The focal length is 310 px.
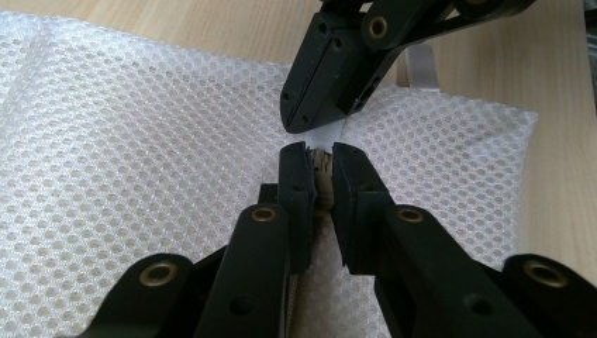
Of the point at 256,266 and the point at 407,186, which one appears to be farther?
the point at 407,186

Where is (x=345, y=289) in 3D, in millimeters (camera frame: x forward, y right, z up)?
(99, 16, -39)

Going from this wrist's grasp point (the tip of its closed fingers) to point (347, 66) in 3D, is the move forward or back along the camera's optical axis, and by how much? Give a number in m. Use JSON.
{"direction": "back", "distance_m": 0.031}

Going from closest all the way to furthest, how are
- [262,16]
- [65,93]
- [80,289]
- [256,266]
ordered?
[256,266] < [80,289] < [65,93] < [262,16]

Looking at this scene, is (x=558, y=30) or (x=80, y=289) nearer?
(x=80, y=289)

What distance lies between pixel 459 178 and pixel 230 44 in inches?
4.29

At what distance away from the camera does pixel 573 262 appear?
116mm

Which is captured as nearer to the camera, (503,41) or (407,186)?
(407,186)

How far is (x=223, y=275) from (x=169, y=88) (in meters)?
0.094

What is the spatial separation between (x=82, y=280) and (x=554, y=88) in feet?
0.682

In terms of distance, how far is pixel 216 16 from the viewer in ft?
0.454

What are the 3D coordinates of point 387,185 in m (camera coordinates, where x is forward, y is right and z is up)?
(0.108, 0.032, -0.006)

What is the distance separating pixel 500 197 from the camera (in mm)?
113

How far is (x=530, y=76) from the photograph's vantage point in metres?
0.143

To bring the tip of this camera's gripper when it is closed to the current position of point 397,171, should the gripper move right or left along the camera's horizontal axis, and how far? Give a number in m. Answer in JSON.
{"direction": "right", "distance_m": 0.026}

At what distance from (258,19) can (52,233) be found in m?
0.116

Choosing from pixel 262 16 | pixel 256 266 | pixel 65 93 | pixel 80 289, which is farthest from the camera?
pixel 262 16

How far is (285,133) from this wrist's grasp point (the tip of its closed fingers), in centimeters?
2.5

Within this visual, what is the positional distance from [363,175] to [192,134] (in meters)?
0.071

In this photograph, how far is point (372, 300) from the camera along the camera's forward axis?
9.9cm

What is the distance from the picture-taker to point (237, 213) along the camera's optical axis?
4.18 inches

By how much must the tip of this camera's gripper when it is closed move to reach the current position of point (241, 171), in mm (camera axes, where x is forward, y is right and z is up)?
(1, -31, 6)

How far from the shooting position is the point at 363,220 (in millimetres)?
68

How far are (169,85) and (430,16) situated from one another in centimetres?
9.5

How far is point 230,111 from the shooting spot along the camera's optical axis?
0.121 metres

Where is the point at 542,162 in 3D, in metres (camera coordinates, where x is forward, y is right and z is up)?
(0.129, 0.105, 0.002)

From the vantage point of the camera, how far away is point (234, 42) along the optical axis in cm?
13.4
